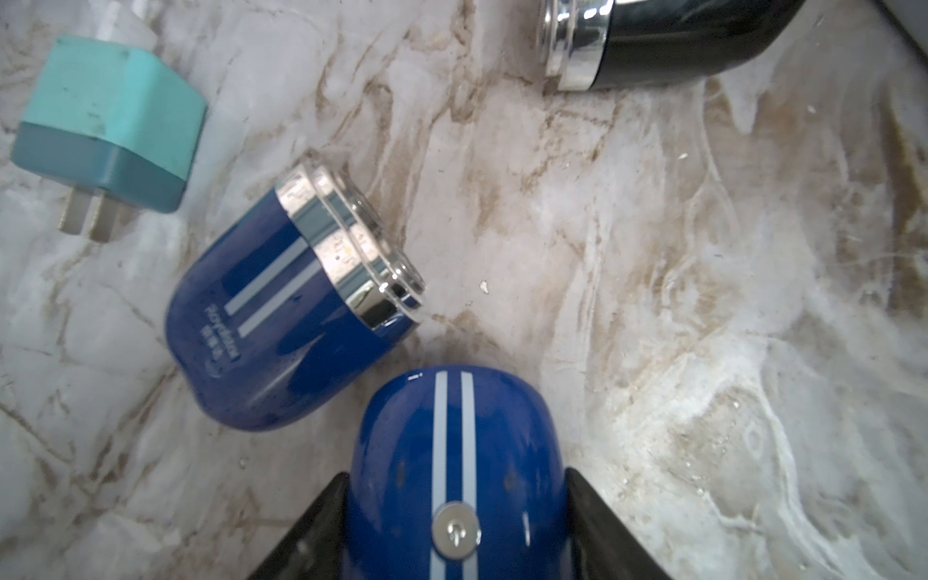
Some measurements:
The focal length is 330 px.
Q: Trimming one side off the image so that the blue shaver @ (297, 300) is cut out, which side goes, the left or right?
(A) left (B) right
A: (A)
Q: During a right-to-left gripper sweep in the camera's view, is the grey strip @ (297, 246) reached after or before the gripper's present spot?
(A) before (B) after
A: (B)
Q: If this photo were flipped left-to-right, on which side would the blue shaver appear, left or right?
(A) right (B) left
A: (A)
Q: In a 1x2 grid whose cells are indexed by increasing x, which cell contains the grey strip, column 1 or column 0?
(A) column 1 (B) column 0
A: (B)
